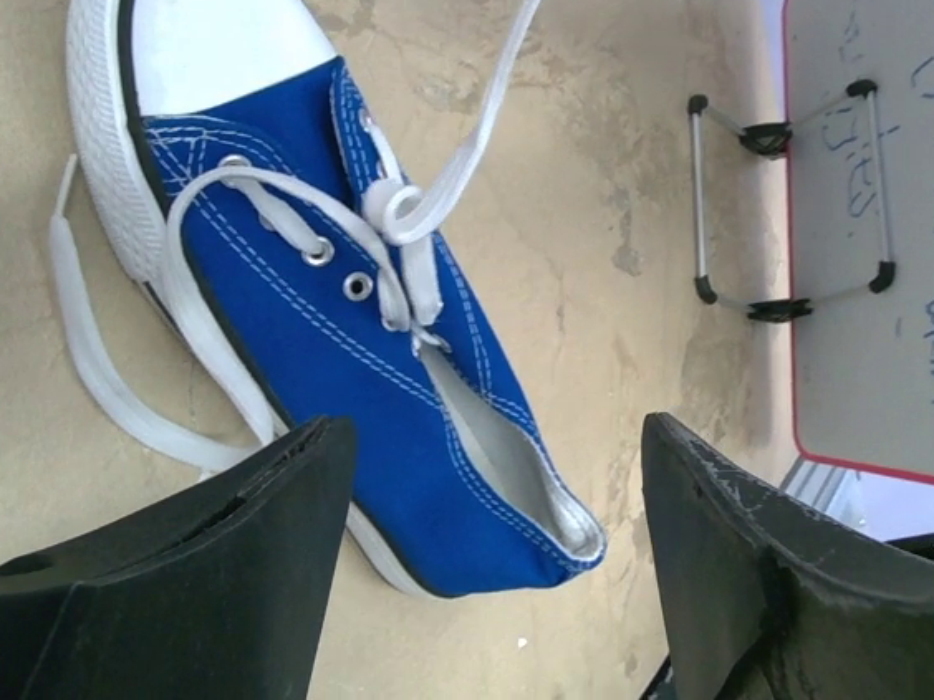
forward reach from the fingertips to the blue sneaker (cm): 7.9
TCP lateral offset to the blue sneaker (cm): left 6.9
